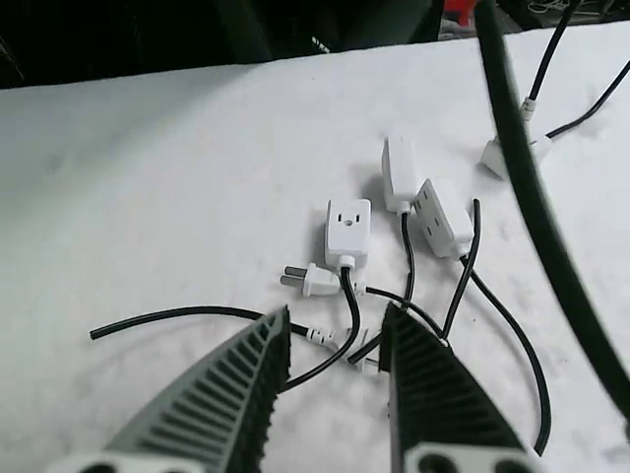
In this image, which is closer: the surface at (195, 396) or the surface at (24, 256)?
The surface at (195, 396)
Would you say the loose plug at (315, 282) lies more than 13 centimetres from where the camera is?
Yes
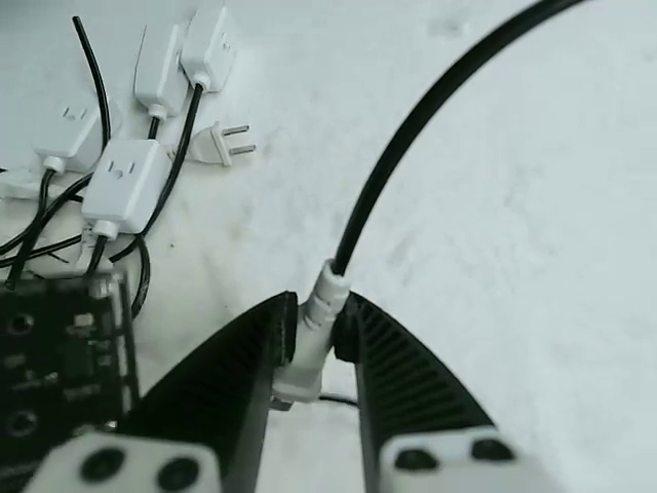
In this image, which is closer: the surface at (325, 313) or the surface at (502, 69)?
The surface at (325, 313)
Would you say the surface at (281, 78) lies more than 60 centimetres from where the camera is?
No
